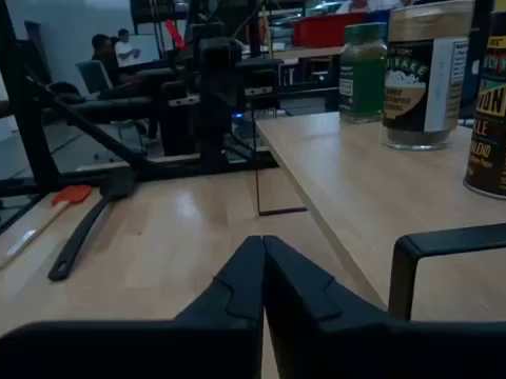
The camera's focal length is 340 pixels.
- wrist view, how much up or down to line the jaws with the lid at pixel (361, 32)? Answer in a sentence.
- In the gripper's frame, the lid at pixel (361, 32) sits relative to its pointing line, up or down, at 8.8 cm up.
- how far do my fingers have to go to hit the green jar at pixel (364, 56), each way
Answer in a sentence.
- Seen from the gripper's frame, the fingertips reach the green jar at pixel (364, 56) by moving 14.0 cm to the right, 6.3 cm up and 31.9 cm forward.
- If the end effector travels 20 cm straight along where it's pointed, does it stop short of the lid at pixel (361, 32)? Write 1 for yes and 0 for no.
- 1
